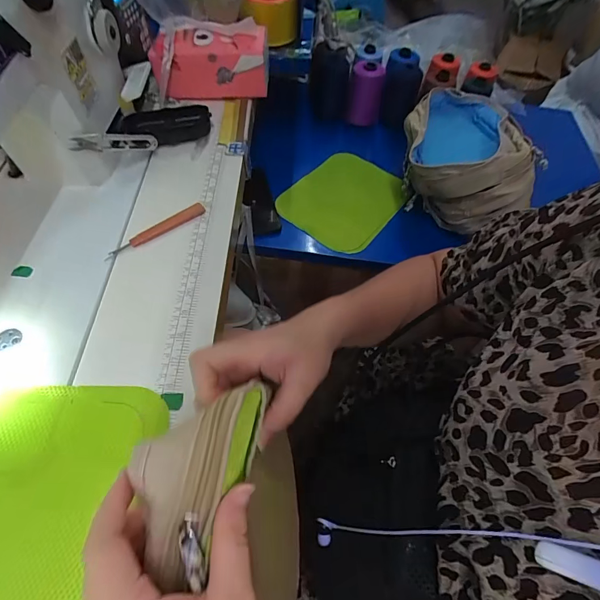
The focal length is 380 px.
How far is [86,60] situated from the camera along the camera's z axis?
0.412 m

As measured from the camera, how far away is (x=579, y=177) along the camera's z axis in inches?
43.75

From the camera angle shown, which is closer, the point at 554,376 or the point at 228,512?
the point at 228,512

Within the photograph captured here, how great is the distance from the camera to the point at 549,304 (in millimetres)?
261

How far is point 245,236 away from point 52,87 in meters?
0.317

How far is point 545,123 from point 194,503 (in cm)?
121.0

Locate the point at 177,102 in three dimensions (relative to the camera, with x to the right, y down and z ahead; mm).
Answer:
(-184, -296, 565)

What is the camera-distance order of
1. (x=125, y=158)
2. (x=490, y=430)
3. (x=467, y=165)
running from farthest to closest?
1. (x=467, y=165)
2. (x=125, y=158)
3. (x=490, y=430)

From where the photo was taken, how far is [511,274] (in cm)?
32.4

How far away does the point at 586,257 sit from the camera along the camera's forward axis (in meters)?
0.259

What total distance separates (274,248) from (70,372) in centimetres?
36.2

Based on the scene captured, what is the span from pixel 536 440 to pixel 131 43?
61.0cm

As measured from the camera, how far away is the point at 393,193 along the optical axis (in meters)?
0.739

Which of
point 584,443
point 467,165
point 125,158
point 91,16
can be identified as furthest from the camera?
point 467,165

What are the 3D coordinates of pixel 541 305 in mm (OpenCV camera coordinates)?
(170, 4, 265)

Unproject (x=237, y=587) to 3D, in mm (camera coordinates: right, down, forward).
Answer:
(-29, 135, 177)

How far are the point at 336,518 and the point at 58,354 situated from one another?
30.8 centimetres

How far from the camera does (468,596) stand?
241 mm

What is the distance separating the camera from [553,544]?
7.84 inches

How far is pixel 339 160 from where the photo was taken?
75.7 centimetres

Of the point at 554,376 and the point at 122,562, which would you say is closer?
the point at 122,562

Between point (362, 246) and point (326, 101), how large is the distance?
493 mm

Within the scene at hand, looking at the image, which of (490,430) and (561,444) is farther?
(490,430)
